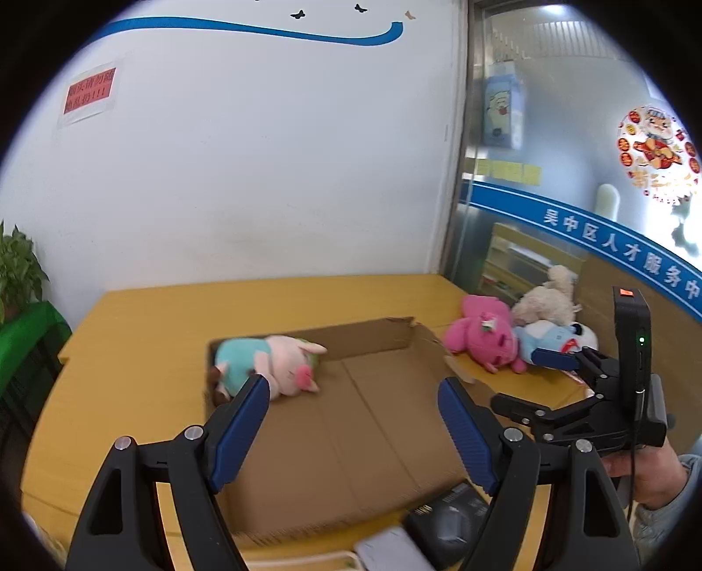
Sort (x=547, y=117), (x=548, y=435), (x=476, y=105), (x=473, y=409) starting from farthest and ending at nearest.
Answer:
(x=476, y=105) → (x=547, y=117) → (x=548, y=435) → (x=473, y=409)

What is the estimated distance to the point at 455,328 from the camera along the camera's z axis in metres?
0.64

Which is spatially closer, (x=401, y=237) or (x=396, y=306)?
(x=396, y=306)

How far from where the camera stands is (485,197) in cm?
91.3

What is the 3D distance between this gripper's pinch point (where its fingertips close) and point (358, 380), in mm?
388

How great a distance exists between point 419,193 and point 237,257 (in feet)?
2.30

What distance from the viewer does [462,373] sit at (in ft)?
1.46

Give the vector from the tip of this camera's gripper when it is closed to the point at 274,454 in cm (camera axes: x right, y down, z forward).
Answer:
(-11.2, 18.0, 20.3)

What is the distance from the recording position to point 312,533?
222 millimetres

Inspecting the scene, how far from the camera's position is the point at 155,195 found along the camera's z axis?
2.017 feet

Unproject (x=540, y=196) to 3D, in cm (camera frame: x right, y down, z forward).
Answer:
(62.3, -35.8, 68.2)

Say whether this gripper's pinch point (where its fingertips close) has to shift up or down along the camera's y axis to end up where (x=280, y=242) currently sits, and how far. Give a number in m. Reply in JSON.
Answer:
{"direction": "up", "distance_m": 0.240}

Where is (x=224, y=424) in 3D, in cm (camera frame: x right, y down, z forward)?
(-4.3, 4.0, 7.7)

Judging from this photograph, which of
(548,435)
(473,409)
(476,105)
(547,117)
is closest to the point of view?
(473,409)

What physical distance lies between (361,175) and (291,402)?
2.430 feet

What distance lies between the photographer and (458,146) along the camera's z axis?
0.90 m

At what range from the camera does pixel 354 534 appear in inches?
9.58

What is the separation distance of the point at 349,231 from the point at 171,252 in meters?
0.62

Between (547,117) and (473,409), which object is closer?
(473,409)

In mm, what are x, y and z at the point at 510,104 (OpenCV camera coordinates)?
(598, -760, 679)

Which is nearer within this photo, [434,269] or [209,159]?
[209,159]

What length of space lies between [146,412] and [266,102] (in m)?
0.85

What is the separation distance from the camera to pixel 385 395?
1.551 feet

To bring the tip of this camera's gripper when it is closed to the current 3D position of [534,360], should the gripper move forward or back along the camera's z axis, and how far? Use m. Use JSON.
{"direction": "forward", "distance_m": 0.112}

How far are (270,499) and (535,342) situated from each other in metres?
0.64

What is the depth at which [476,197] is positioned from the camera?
95.2cm
